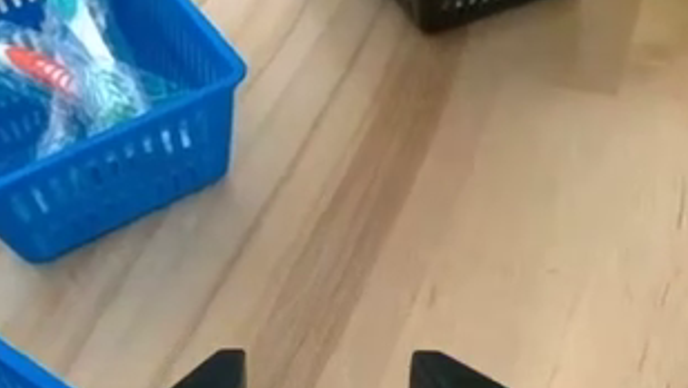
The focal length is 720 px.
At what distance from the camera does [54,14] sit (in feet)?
0.979

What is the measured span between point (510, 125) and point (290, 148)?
3.66 inches

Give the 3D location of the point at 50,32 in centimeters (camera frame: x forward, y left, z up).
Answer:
(29.6, 12.3, 6.7)

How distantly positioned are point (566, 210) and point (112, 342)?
0.578 feet

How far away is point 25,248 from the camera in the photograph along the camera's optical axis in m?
0.259

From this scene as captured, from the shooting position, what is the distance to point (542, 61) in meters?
0.343

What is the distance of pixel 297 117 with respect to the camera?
1.068 feet

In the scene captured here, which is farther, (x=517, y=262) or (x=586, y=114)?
(x=586, y=114)

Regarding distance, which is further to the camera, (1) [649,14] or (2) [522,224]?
(1) [649,14]

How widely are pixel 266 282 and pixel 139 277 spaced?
0.162 feet

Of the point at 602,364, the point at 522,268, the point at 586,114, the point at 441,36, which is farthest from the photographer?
the point at 441,36

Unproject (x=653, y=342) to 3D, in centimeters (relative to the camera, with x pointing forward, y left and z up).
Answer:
(24.5, -10.1, -4.9)

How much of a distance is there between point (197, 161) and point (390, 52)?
12.0 centimetres

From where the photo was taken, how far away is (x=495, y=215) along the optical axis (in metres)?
0.283

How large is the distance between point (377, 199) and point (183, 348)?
0.318ft

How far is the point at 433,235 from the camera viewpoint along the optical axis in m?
0.277

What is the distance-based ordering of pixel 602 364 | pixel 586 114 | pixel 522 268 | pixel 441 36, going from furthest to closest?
pixel 441 36 > pixel 586 114 > pixel 522 268 > pixel 602 364

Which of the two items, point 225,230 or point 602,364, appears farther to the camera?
point 225,230

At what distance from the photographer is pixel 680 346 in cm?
24.3

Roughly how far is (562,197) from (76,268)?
19.0 centimetres

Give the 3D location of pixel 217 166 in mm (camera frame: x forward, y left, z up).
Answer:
(291, 52, 11)

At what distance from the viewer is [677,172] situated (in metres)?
0.295

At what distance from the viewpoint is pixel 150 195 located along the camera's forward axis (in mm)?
279
